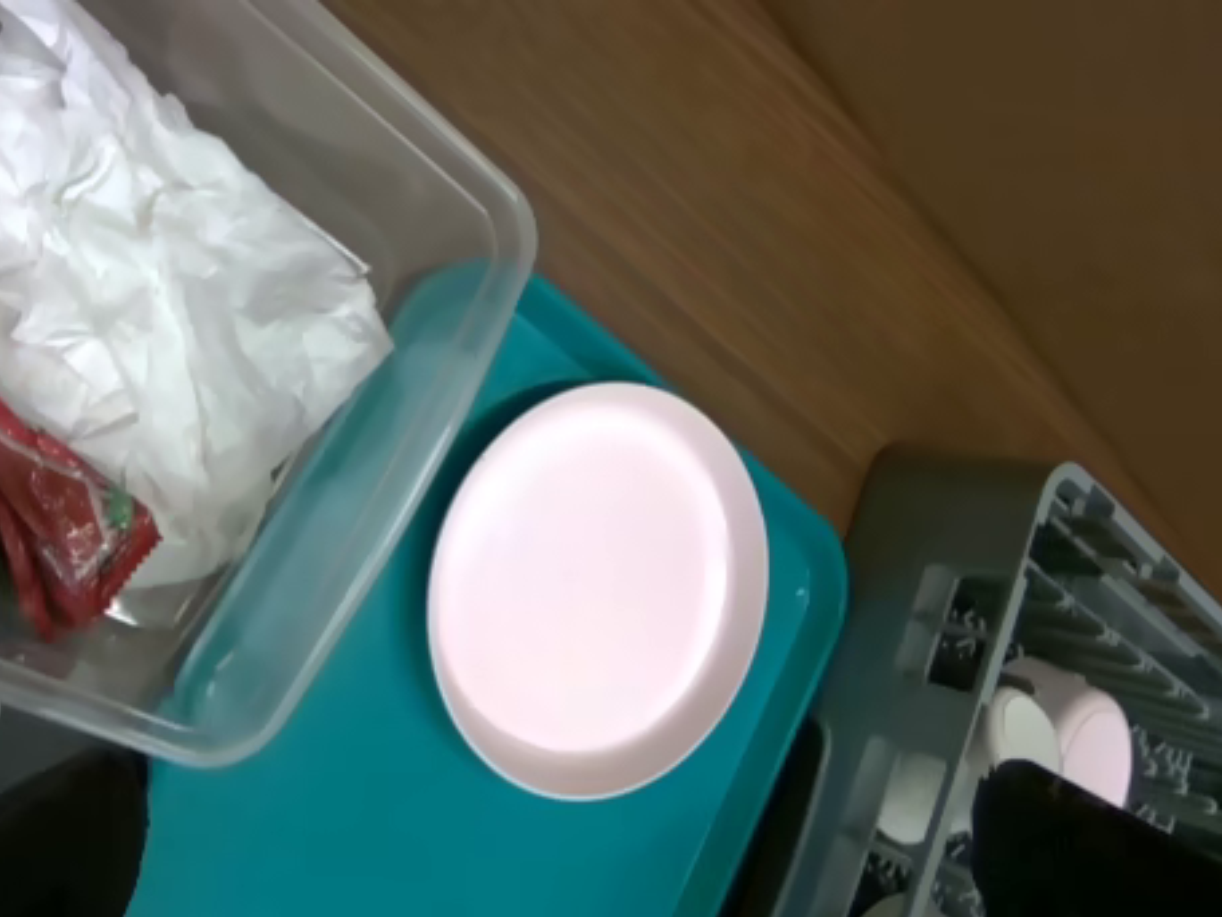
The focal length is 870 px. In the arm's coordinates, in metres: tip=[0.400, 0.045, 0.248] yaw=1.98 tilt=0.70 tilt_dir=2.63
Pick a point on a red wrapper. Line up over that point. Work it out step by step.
Red wrapper: pixel (68, 526)
Spot straight below the gripper: (174, 552)
Gap right in the image ≈ -0.032 m
Gap up in the image ≈ 0.012 m
Image right, in the arm's axes = (cos(yaw), sin(yaw)) = (cos(1.98), sin(1.98)) = (-0.398, 0.917)
Image up, in the arm's axes = (-sin(yaw), cos(yaw)) = (-0.917, -0.398)
Move = gap right × image right + gap up × image up = -0.032 × (-0.398, 0.917) + 0.012 × (-0.917, -0.398) = (0.002, -0.034) m
New position = tip + move = (0.400, 0.045) + (0.002, -0.034) = (0.402, 0.011) m
Distance to move = √(0.002² + (-0.034)²) = 0.034 m
Lined up before moving (within 0.02 m)? 0.034 ≥ 0.02, so no
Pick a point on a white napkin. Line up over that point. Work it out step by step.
White napkin: pixel (135, 290)
Spot straight below the gripper: (174, 552)
Gap right in the image ≈ -0.012 m
Gap up in the image ≈ 0.084 m
Image right, in the arm's axes = (cos(yaw), sin(yaw)) = (cos(1.98), sin(1.98)) = (-0.398, 0.917)
Image up, in the arm's axes = (-sin(yaw), cos(yaw)) = (-0.917, -0.398)
Move = gap right × image right + gap up × image up = -0.012 × (-0.398, 0.917) + 0.084 × (-0.917, -0.398) = (-0.072, -0.044) m
New position = tip + move = (0.400, 0.045) + (-0.072, -0.044) = (0.328, 0.001) m
Distance to move = √((-0.072)² + (-0.044)²) = 0.084 m
Lined up before moving (within 0.02 m)? 0.084 ≥ 0.02, so no
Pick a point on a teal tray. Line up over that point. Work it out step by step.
Teal tray: pixel (355, 848)
Spot straight below the gripper: (174, 552)
Gap right in the image ≈ 0.071 m
Gap up in the image ≈ -0.130 m
Image right, in the arm's axes = (cos(yaw), sin(yaw)) = (cos(1.98), sin(1.98)) = (-0.398, 0.917)
Image up, in the arm's axes = (-sin(yaw), cos(yaw)) = (-0.917, -0.398)
Move = gap right × image right + gap up × image up = 0.071 × (-0.398, 0.917) + (-0.130) × (-0.917, -0.398) = (0.091, 0.117) m
New position = tip + move = (0.400, 0.045) + (0.091, 0.117) = (0.491, 0.162) m
Distance to move = √(0.091² + 0.117²) = 0.148 m
Lined up before moving (within 0.02 m)? 0.148 ≥ 0.02, so no
